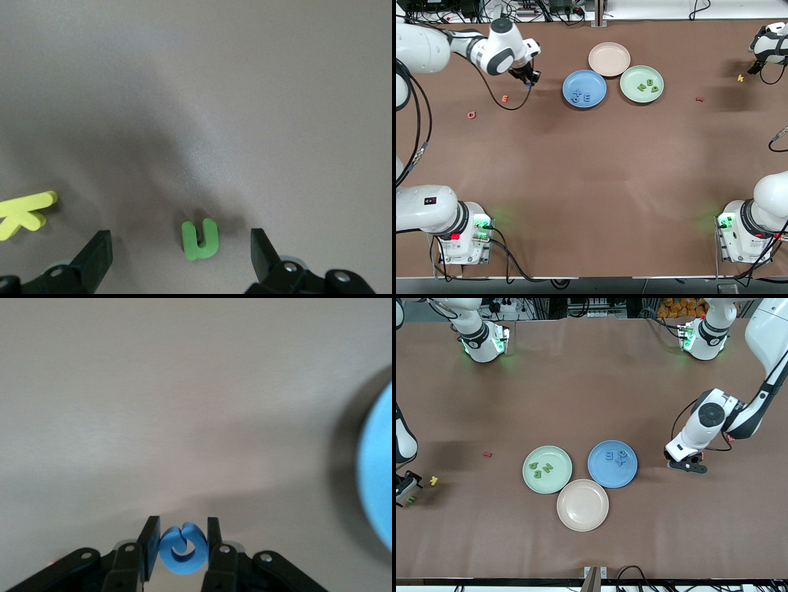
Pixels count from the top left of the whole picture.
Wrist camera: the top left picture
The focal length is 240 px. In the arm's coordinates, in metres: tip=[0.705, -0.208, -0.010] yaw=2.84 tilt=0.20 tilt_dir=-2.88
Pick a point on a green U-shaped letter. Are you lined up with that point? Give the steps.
Green U-shaped letter: pixel (201, 251)
Going straight down, the gripper lands at: (181, 234)
Error right in the image ≈ 0.012 m
Error up in the image ≈ -0.009 m
Image right, in the arm's axes = (cos(yaw), sin(yaw)) = (cos(2.84), sin(2.84)) = (-0.955, 0.297)
Image up, in the arm's axes = (-sin(yaw), cos(yaw)) = (-0.297, -0.955)
Move = error right × image right + error up × image up = 0.012 × (-0.955, 0.297) + (-0.009) × (-0.297, -0.955) = (-0.009, 0.012) m
Goal = tip + move = (0.705, -0.208) + (-0.009, 0.012) = (0.696, -0.196) m
Length of the move = √((-0.009)² + 0.012²) = 0.015 m
Lined up (within 0.02 m)? 0.015 < 0.02, so yes
